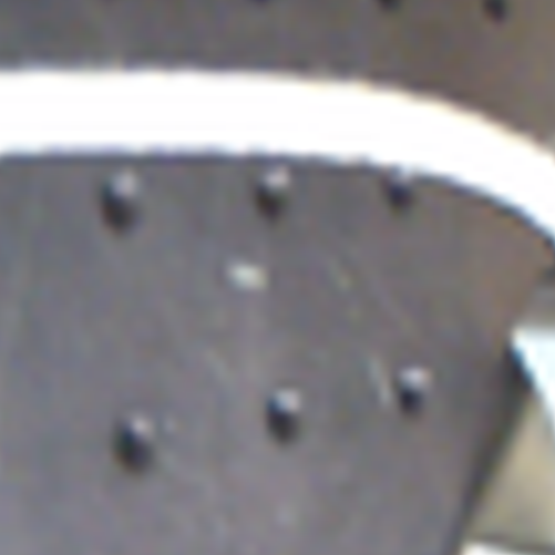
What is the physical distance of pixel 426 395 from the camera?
17.1 centimetres

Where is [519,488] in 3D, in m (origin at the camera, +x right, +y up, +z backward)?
(0.041, -0.027, -0.177)

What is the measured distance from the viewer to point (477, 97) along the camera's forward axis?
0.180 metres

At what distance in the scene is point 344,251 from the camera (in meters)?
0.163

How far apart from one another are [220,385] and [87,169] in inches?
1.17

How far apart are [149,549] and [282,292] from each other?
0.034m

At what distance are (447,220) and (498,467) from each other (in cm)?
3.3

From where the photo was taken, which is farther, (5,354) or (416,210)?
(416,210)

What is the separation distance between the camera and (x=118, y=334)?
14.2 centimetres

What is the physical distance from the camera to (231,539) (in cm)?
15.0

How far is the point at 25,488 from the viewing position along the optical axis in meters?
0.134

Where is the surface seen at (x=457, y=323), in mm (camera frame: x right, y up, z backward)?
(30, -6, -175)

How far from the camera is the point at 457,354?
0.175m

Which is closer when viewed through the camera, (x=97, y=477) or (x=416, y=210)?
(x=97, y=477)

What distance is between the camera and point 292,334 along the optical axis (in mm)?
157

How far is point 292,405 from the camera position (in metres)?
0.157

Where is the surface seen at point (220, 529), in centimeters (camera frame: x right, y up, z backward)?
(-0.8, -2.6, -14.9)

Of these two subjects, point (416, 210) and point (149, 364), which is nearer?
point (149, 364)

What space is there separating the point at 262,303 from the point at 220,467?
0.73 inches
